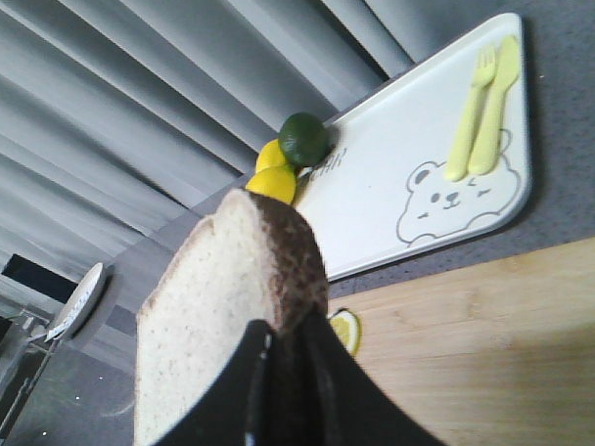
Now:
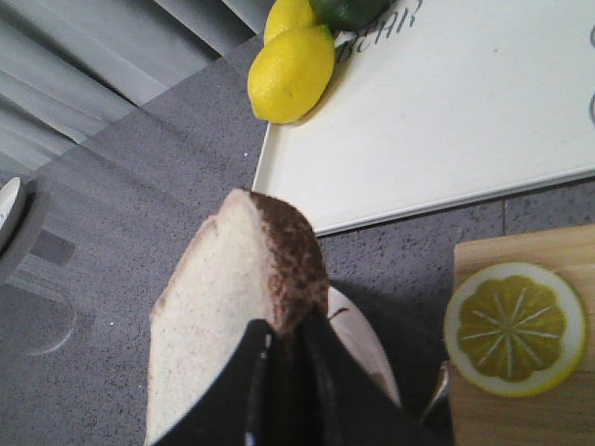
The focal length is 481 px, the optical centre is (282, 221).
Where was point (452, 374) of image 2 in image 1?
hidden
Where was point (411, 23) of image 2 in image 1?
[339, 163]
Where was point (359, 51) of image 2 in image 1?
[312, 179]
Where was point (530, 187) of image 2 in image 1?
[364, 270]
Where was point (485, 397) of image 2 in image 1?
hidden
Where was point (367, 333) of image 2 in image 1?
hidden
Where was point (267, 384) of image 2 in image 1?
on the gripper
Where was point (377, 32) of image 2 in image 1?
[322, 168]
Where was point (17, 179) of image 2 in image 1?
[100, 264]
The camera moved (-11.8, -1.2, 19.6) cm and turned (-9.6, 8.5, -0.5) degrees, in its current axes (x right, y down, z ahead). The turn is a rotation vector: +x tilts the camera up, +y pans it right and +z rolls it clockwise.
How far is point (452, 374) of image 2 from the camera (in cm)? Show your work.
Same point in image 1: hidden, so can't triangulate
Estimated depth ≈ 21.5 cm
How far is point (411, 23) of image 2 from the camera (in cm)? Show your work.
Same point in image 1: (339, 163)
Lens distortion: small
With the camera's turn undone = (339, 163) rotated by (9.6, -8.5, 0.5) degrees = (269, 79)
Shift in x = 269 - 411 = -142 px
Pixels from centre = 269 - 282 = -13 px
Depth = (focal length * move right - pixels from centre * move ahead) / shift = (481 * (-11.8) - (-13) * 19.6) / (-142) = (-5675.8 - (-254.8)) / (-142) = -5421 / (-142) = 38.2 cm
